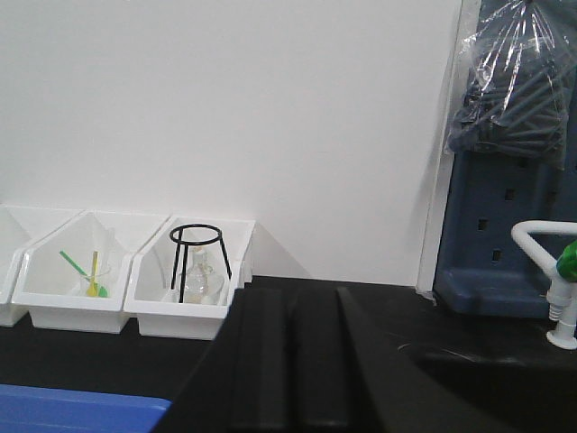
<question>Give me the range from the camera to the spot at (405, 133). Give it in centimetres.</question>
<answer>76.1 centimetres</answer>
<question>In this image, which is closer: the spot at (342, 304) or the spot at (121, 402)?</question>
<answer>The spot at (342, 304)</answer>
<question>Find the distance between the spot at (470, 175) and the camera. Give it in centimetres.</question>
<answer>74.7 centimetres</answer>
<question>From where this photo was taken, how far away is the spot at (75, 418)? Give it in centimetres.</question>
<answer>48.9 centimetres</answer>
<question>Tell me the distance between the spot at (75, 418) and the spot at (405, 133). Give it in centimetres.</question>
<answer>62.0 centimetres</answer>
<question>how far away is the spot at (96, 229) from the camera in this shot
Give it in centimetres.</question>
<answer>81.9 centimetres</answer>
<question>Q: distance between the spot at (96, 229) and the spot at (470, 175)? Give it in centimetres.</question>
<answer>66.5 centimetres</answer>
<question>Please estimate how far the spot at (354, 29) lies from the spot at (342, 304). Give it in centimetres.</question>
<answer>68.3 centimetres</answer>
